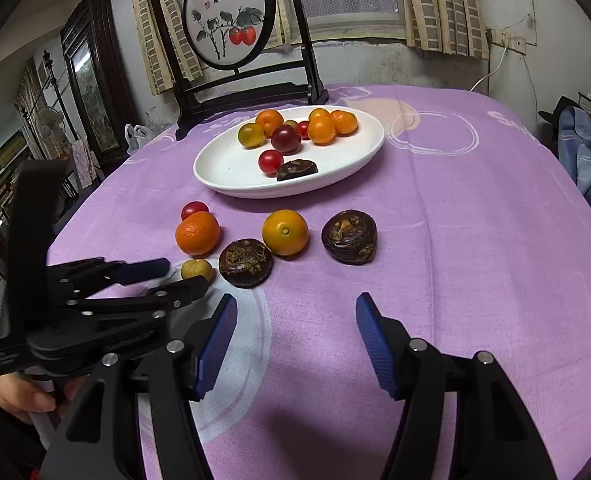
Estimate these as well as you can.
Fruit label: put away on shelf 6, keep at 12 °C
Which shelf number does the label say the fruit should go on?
Shelf 6

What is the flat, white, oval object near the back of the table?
It is a plate.

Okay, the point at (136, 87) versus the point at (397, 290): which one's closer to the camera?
The point at (397, 290)

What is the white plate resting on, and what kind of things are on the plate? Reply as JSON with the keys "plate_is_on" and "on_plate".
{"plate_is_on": "purple-covered table", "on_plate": "assorted small fruits"}

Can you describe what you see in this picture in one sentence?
A white plate of assorted small fruits sits on a table with a purple cover, with more fruits lying in front of it and black gripper parts in the foreground.

